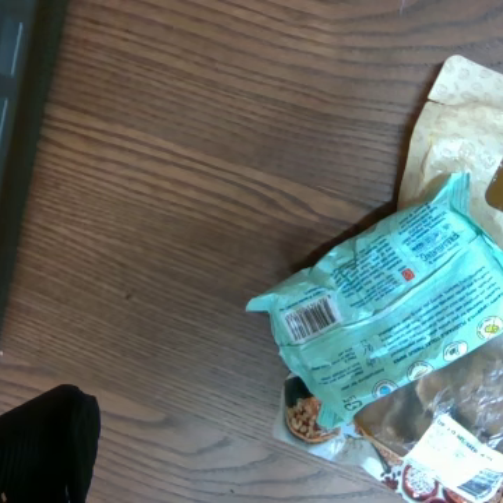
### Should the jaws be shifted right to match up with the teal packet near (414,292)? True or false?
true

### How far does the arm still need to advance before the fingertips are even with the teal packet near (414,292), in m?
0.114

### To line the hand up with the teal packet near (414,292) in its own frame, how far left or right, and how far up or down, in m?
right 0.050, down 0.039

